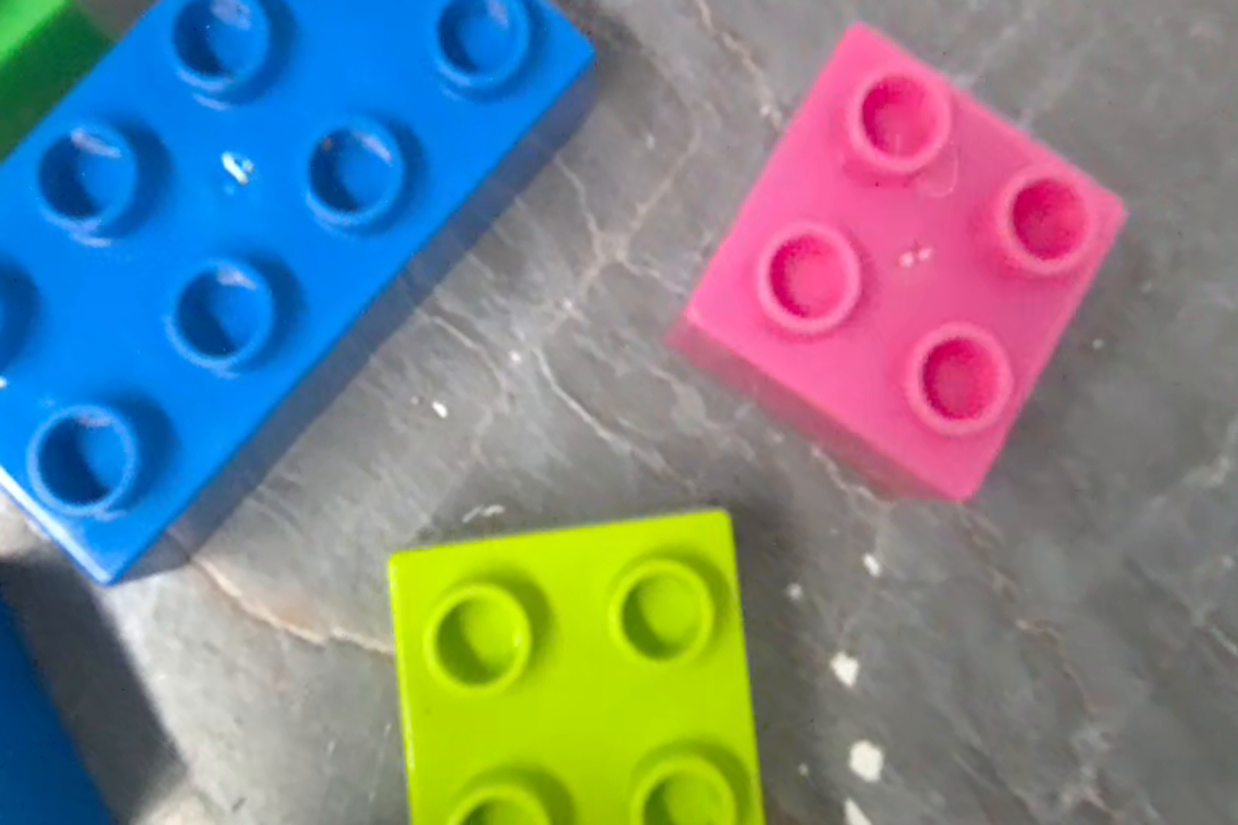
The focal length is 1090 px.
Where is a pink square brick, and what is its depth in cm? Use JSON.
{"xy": [908, 261], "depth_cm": 10.2}
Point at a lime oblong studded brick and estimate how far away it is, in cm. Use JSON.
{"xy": [574, 673], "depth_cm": 9.8}
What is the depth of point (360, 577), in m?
0.116
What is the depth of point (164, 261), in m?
0.098
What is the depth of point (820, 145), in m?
0.103
